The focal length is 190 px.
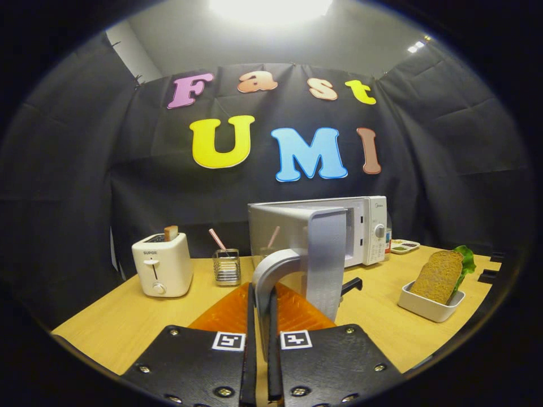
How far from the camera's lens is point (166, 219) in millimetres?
746

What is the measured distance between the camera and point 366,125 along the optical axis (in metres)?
0.878

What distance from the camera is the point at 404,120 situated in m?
0.851

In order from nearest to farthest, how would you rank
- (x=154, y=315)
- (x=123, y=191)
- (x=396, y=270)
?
(x=154, y=315) → (x=396, y=270) → (x=123, y=191)

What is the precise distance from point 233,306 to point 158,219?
80.9 centimetres

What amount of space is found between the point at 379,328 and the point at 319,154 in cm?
80.5

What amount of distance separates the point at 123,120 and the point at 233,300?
1183mm

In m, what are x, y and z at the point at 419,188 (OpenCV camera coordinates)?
(0.879, -0.113, 0.838)

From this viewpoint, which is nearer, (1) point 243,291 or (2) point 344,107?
(1) point 243,291

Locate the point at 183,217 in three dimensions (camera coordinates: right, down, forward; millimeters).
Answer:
(-391, 71, 759)

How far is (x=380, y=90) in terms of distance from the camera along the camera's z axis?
0.929 m

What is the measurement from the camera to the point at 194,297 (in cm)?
38.6

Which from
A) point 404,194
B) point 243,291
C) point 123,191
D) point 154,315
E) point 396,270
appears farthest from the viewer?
point 404,194

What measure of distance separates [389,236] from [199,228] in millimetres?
759

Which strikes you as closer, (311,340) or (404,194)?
(311,340)

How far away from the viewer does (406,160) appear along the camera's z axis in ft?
2.846

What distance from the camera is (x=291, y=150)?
816 mm

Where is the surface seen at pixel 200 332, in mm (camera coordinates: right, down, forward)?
(-33, 69, 61)

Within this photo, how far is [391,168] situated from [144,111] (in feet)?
4.756

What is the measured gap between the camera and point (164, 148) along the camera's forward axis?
74.8 centimetres

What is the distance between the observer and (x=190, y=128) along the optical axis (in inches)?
30.47

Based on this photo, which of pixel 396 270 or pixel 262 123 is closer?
pixel 396 270

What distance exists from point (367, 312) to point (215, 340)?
35.8 cm
